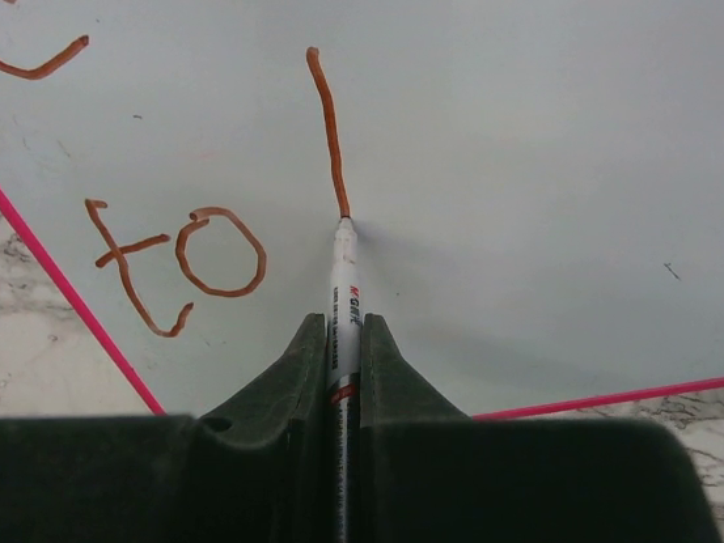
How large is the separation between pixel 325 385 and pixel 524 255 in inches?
4.71

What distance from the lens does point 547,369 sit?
22.0cm

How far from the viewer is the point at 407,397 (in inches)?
3.37

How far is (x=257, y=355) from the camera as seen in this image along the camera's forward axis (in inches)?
8.88

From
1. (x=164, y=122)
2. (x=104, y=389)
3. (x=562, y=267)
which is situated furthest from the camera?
(x=104, y=389)

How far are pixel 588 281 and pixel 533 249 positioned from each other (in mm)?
27

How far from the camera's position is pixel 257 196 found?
0.596ft

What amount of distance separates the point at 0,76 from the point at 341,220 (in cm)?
11.8

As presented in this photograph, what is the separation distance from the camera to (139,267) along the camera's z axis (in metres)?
0.203

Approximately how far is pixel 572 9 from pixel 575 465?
0.144 meters

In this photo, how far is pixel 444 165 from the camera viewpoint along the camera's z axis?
0.558 feet

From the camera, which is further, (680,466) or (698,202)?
(698,202)

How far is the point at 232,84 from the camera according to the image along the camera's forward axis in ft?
0.521

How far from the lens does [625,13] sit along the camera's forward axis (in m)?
0.140

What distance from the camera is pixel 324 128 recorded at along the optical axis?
16.6cm

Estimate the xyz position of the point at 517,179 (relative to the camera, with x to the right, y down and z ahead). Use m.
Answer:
(0.052, -0.031, 0.171)

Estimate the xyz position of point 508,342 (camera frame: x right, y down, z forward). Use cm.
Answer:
(6.1, 2.9, 21.3)

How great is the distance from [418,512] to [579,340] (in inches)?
7.79

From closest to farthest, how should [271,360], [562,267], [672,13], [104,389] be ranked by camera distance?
1. [672,13]
2. [562,267]
3. [271,360]
4. [104,389]

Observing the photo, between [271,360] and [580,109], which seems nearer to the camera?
[580,109]

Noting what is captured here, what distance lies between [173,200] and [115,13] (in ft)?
0.203

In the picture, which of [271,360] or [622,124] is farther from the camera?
[271,360]

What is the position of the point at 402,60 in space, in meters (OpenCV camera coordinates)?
(0.012, -0.063, 0.152)
